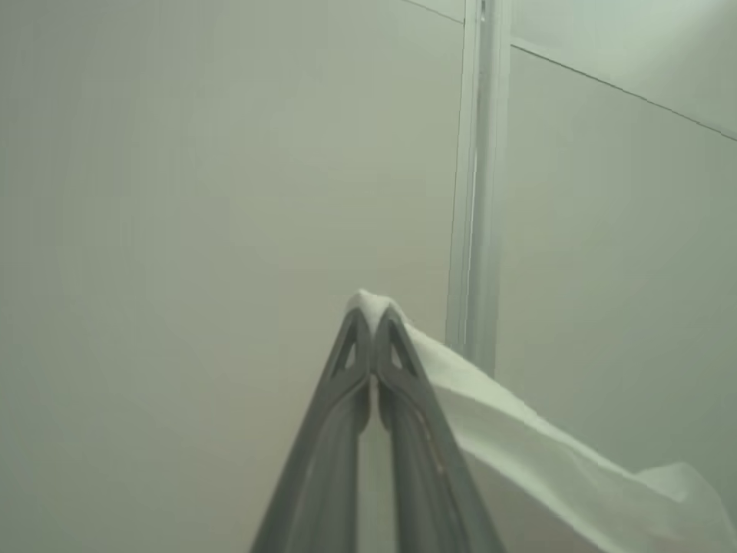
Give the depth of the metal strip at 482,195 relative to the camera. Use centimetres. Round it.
49 cm
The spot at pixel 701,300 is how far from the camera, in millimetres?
589 mm
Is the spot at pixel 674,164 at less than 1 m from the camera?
yes
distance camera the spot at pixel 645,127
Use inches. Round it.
24 in
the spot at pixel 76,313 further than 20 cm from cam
yes
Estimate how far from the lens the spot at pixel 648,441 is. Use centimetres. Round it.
52 cm
